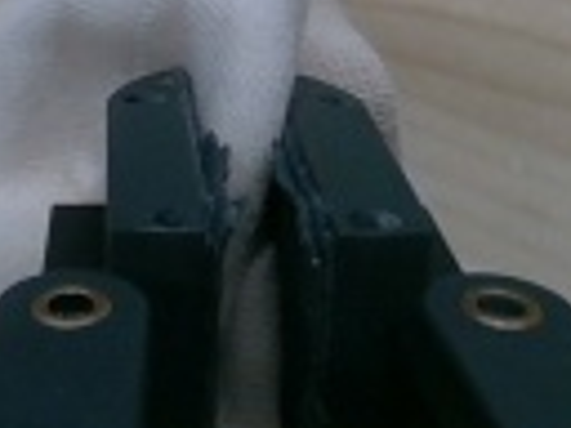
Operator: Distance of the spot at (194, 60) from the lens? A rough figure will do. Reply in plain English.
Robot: Roughly 112 mm from the viewpoint.
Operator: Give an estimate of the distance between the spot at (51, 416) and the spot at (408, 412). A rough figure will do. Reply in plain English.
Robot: The distance is about 33 mm.
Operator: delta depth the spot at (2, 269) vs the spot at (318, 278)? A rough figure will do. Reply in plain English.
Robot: The spot at (2, 269) is 33 mm farther back.
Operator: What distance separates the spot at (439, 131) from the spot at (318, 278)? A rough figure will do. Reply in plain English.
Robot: Around 130 mm.
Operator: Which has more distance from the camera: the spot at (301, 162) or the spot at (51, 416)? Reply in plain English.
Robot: The spot at (301, 162) is more distant.
